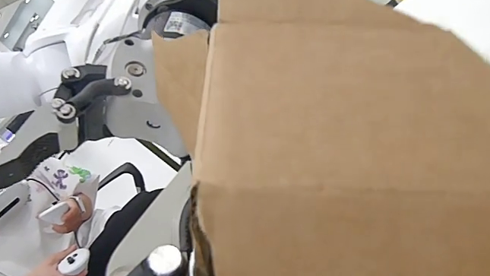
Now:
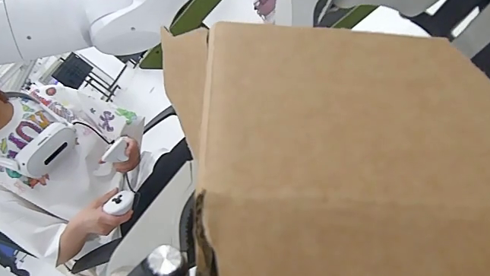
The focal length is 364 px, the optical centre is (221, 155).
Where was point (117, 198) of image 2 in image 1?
[72, 257]
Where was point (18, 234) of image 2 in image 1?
out of view
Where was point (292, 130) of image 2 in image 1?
moved
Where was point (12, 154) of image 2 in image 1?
out of view
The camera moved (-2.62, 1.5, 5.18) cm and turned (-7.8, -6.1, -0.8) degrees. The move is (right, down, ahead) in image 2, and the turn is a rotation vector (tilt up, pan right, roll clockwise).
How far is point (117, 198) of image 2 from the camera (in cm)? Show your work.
Same point in image 1: (72, 257)
Lens distortion: small
With the camera's turn undone = (72, 257) rotated by (7.8, 6.1, 0.8) degrees = (118, 201)
Disparity in y = 201 - 198 = 3 px, too small to triangulate
Depth by eye ≈ 83.9 cm
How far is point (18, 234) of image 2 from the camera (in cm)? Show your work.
Same point in image 1: out of view, so can't triangulate
Depth by eye ≈ 80.9 cm
